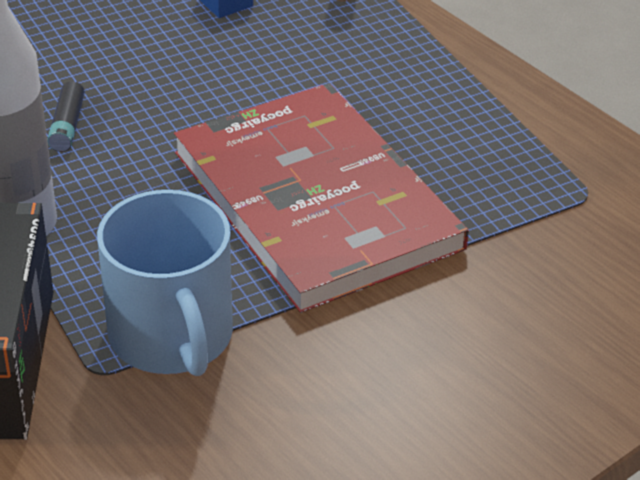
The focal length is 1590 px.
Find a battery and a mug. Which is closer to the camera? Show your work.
Battery: pixel (66, 116), depth ~ 119.7 cm
Mug: pixel (173, 303), depth ~ 98.5 cm
Depths: 98.5 < 119.7
Closer to the camera: mug
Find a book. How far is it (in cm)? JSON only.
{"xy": [319, 196], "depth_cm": 113.0}
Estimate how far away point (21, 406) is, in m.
0.962
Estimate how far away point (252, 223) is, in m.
1.107
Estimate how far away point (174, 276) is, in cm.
97.0
